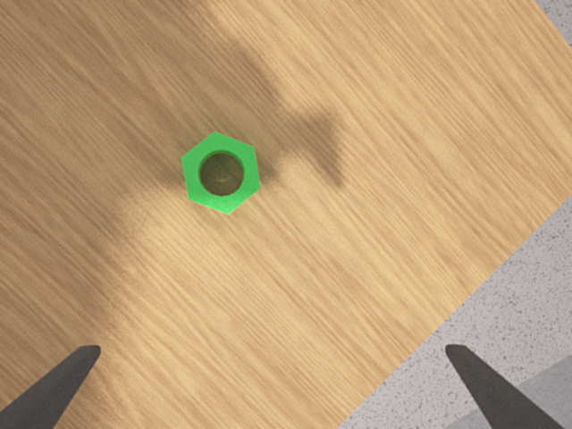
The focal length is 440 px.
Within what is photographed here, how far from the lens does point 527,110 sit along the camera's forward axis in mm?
279

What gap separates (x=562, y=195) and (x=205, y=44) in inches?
9.48

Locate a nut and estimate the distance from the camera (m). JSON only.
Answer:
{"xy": [221, 147], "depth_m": 0.234}

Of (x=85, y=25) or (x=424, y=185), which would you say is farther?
(x=424, y=185)

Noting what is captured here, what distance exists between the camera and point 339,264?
26.7cm

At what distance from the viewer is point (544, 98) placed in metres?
0.28

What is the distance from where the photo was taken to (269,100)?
0.842 ft

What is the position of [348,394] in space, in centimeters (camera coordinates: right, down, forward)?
(3.8, 11.0, 27.2)

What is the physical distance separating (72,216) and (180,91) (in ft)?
0.30

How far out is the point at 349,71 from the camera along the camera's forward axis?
262mm

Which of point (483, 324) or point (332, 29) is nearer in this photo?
point (332, 29)

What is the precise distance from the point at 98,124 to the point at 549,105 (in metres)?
0.27

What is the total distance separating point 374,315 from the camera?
0.27m

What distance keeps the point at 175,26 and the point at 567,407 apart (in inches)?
57.58

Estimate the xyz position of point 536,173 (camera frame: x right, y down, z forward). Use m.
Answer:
(0.159, -0.026, 0.281)

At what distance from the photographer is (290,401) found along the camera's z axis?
26.7 cm

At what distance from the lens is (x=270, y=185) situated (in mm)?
259
